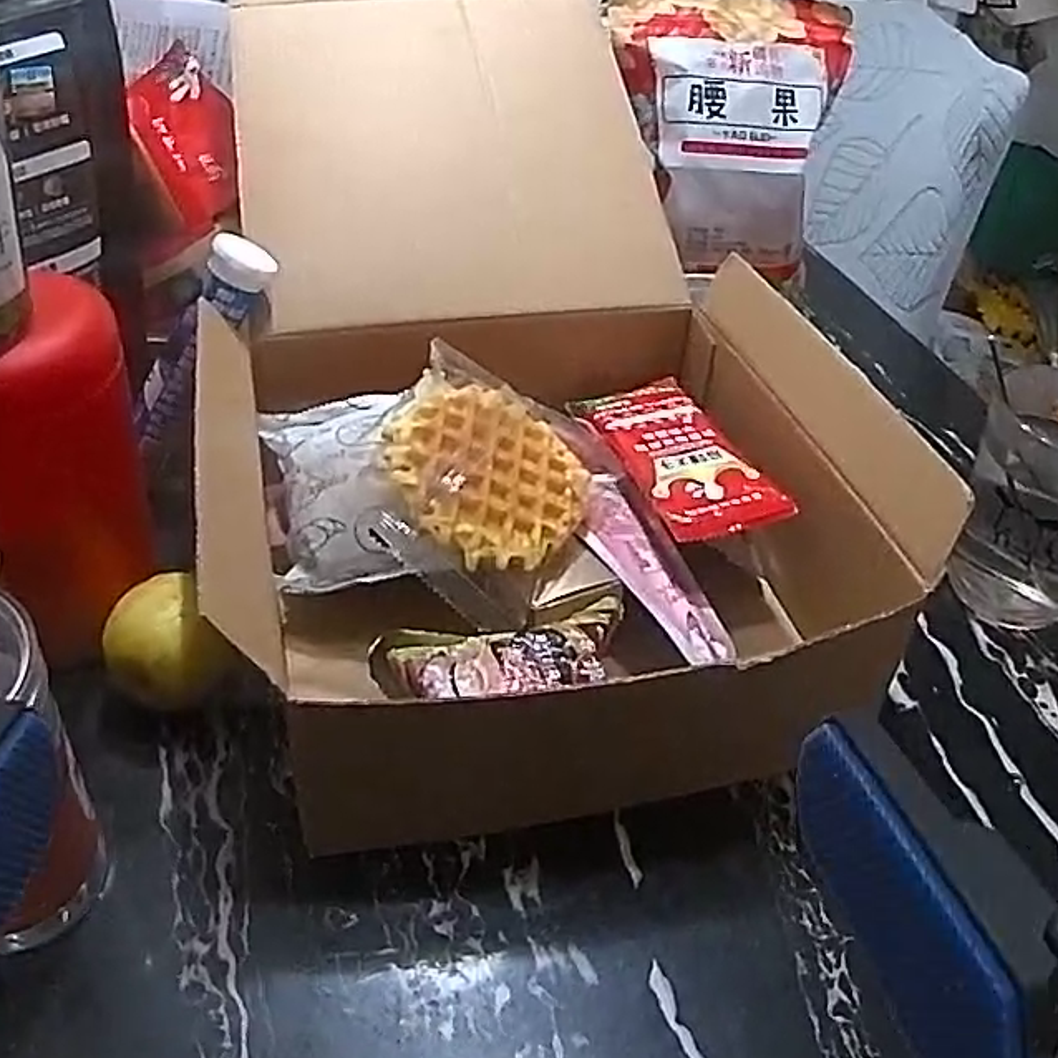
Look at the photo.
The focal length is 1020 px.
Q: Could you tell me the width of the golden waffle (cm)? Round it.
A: The golden waffle measures 9 centimetres across.
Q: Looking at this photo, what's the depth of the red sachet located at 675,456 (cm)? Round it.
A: The red sachet located at 675,456 appears at a camera distance of 46 centimetres.
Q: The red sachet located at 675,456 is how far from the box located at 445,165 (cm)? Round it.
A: The Euclidean distance from the box located at 445,165 to the red sachet located at 675,456 measures 20 centimetres.
